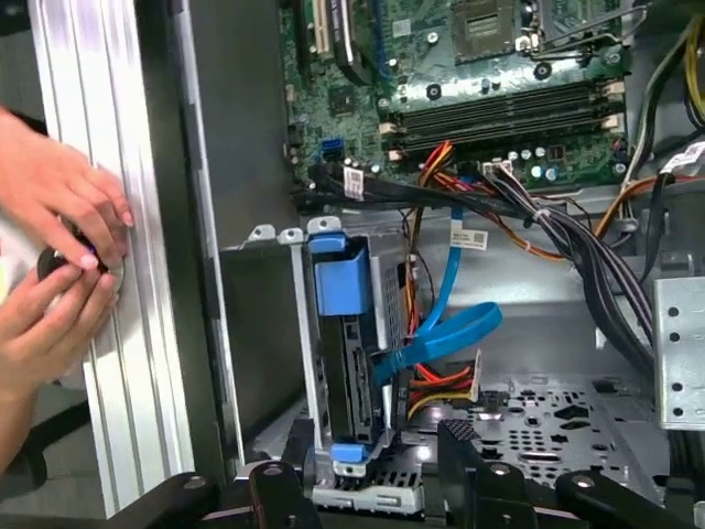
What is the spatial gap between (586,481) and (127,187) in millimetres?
465

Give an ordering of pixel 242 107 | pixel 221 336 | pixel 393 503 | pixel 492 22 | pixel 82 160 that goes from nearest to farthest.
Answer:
pixel 393 503 < pixel 221 336 < pixel 242 107 < pixel 492 22 < pixel 82 160

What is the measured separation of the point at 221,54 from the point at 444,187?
0.514 ft

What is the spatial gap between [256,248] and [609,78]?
25.1 cm

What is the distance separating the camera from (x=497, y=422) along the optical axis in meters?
0.284

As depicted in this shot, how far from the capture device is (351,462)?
21.9 cm

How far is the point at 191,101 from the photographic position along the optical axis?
215 mm

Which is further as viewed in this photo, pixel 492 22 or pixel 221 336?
pixel 492 22

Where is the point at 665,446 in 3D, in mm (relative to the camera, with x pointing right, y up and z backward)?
(167, -94, -229)

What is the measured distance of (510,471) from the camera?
0.115 m

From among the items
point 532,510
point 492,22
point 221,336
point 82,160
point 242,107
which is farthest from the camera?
point 82,160

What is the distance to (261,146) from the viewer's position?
0.299 metres

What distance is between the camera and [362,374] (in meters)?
0.220

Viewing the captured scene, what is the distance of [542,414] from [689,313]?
0.146 m

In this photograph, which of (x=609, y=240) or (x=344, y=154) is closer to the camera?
(x=609, y=240)

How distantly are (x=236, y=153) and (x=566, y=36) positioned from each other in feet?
0.770

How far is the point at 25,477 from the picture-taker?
61.0cm

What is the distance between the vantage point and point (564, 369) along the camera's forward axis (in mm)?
332

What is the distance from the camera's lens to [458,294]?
35.0 centimetres

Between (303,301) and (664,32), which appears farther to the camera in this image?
(664,32)

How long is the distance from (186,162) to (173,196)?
1.8cm

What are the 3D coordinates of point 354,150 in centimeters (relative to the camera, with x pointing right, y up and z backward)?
(0.3, 9.4, -34.6)

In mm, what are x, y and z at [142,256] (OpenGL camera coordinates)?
(-212, 13, -446)
